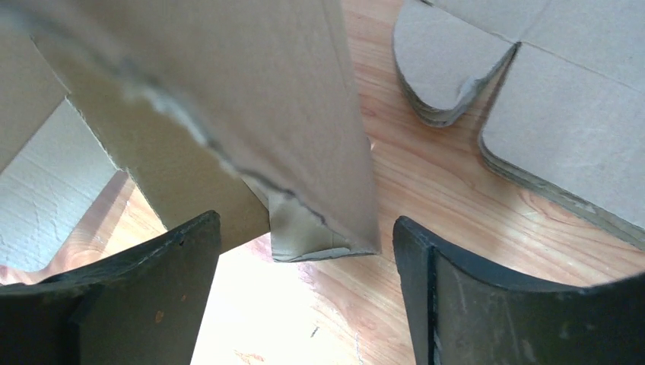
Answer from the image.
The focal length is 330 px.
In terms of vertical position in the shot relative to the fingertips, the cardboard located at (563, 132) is further up.
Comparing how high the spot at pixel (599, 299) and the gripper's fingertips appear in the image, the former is lower.
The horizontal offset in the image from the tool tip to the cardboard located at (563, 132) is 105 mm right.
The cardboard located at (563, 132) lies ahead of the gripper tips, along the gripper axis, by 18 mm.
